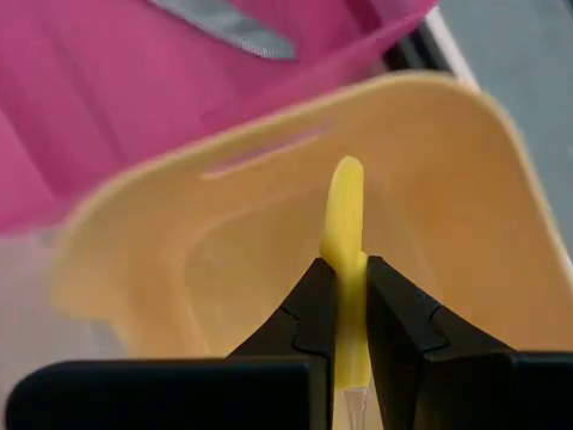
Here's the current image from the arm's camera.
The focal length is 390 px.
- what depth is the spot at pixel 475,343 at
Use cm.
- 6.2 cm
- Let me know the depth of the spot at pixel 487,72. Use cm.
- 74.9 cm
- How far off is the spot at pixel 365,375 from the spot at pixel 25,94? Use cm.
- 18.3 cm
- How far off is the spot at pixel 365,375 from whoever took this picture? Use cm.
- 10.3 cm
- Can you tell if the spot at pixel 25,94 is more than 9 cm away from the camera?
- Yep
